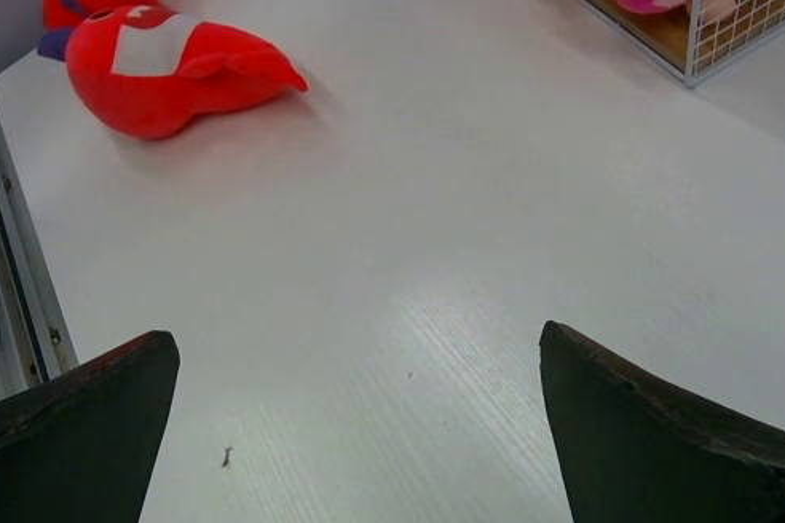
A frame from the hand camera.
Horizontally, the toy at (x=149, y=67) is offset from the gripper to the left.
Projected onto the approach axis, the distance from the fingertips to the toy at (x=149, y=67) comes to 34.1 centimetres.
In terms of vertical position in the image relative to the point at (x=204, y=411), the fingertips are further up.
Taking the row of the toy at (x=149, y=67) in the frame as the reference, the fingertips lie below it.
